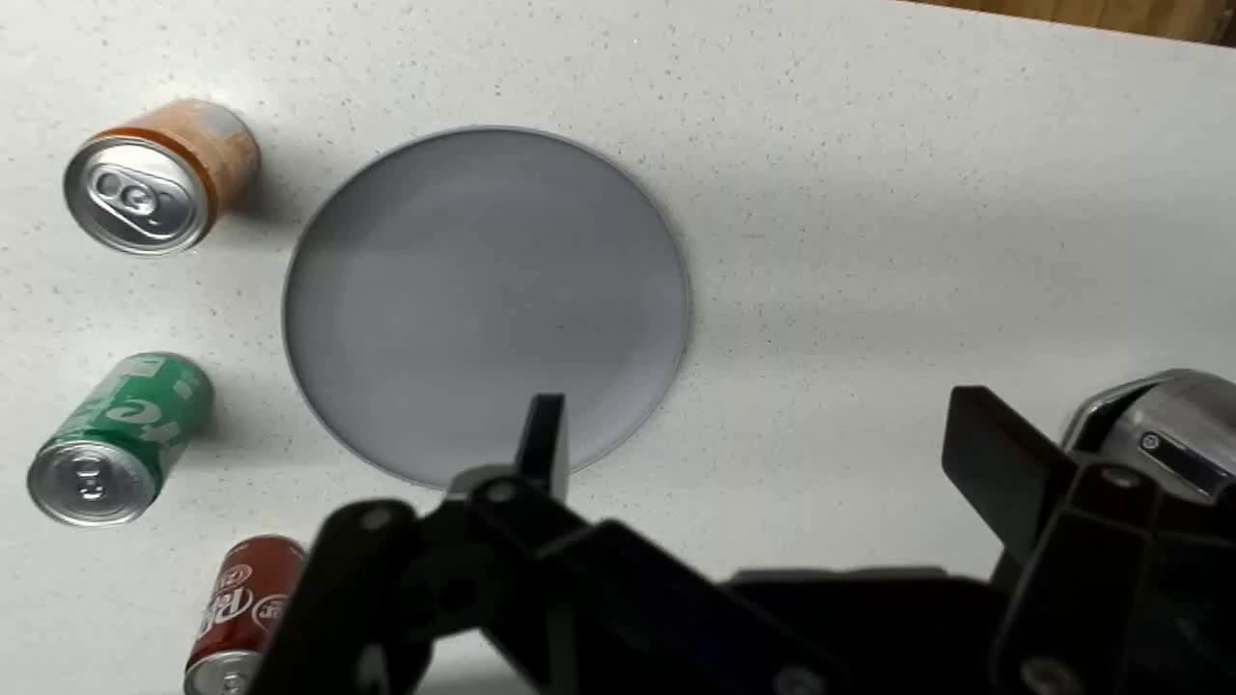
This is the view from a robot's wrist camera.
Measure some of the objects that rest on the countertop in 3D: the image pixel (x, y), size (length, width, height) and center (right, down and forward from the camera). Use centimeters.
green soda can: [112, 458]; [5.9, 5.3, 10.6]; [-27.1, 4.2, 40.1] cm

